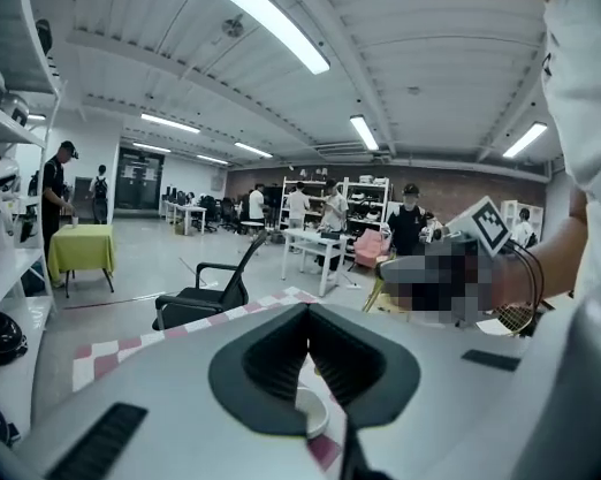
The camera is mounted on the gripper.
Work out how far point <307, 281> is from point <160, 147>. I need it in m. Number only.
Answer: 5.66
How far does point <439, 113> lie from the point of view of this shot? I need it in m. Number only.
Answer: 1.84
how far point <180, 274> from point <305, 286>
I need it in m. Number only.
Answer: 1.87
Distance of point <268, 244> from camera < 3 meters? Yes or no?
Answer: no
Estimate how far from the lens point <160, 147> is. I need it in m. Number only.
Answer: 3.97
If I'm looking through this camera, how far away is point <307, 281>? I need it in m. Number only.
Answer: 2.79
